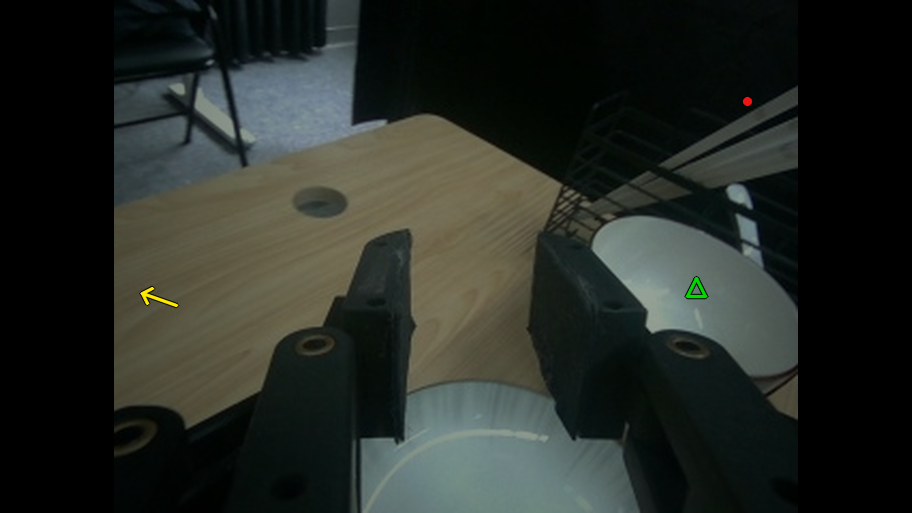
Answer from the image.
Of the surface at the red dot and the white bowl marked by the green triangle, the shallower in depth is the white bowl marked by the green triangle.
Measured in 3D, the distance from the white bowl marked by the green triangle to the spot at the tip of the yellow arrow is 14.4 in.
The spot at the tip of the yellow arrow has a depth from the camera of 12.1 in.
